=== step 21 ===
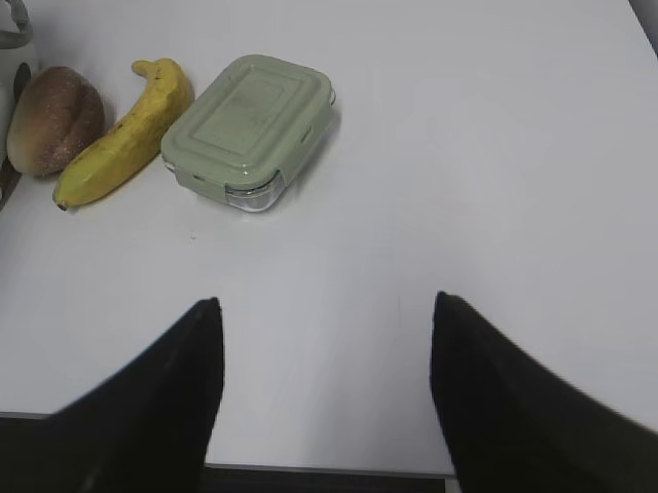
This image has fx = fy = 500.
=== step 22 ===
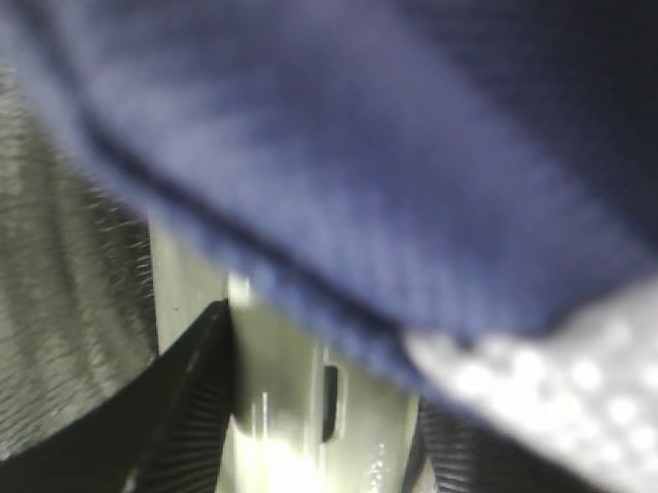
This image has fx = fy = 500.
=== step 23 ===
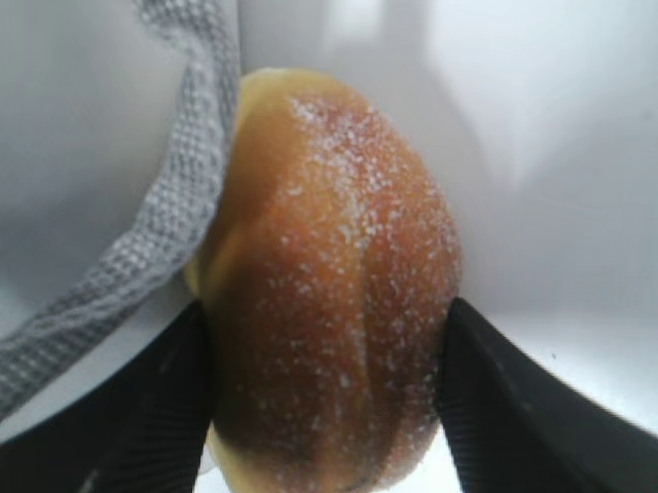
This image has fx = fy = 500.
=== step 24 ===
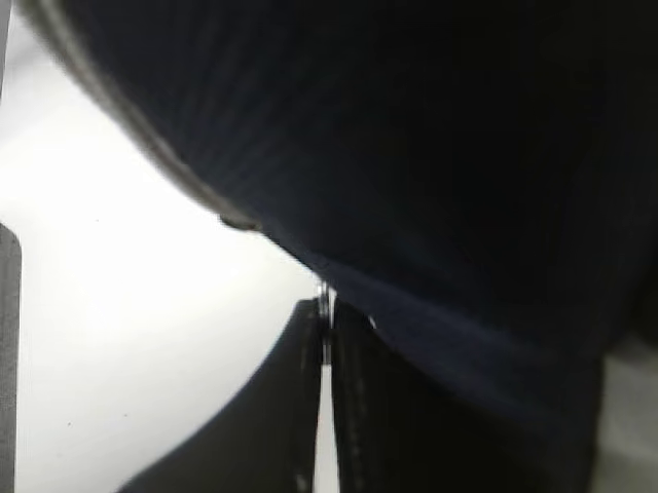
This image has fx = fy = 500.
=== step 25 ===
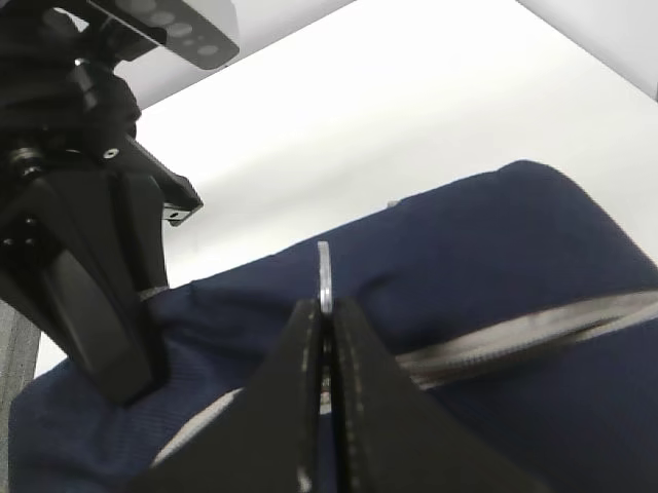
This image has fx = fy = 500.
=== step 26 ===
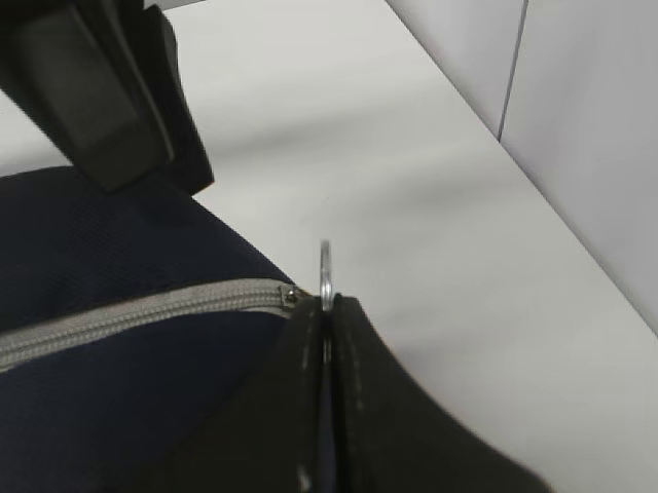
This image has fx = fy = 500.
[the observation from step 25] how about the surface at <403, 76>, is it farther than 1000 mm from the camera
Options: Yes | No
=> No
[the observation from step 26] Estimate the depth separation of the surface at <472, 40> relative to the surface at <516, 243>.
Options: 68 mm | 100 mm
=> 100 mm
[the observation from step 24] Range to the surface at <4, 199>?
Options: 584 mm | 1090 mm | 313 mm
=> 313 mm
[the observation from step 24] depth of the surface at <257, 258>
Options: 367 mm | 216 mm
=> 216 mm
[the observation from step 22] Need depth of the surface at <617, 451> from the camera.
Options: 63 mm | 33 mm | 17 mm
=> 63 mm
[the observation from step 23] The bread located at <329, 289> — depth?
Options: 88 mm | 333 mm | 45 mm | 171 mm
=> 88 mm
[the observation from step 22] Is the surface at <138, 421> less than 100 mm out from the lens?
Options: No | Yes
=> Yes
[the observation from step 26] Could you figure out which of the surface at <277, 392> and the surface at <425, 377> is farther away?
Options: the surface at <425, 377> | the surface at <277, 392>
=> the surface at <425, 377>
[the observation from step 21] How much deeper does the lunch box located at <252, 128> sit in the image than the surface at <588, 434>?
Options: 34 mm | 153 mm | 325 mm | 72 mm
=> 325 mm
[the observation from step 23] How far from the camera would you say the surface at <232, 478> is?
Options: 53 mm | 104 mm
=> 104 mm
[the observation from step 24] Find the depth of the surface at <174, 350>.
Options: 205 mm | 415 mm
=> 205 mm
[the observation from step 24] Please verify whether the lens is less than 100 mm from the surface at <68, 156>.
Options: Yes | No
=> No
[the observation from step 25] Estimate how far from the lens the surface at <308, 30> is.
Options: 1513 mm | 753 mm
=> 753 mm
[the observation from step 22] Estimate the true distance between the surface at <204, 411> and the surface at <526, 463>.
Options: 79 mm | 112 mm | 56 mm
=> 56 mm
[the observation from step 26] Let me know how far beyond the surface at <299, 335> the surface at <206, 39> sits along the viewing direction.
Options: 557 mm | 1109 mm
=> 557 mm
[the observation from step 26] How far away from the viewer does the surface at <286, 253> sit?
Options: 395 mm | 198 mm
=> 395 mm
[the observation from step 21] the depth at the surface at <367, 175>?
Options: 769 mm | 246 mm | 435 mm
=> 435 mm
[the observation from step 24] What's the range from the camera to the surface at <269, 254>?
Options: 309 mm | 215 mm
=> 215 mm
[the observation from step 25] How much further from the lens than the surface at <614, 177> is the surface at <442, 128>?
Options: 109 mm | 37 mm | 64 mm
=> 109 mm
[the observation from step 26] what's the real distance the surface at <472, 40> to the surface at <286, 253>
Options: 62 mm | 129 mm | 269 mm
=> 269 mm
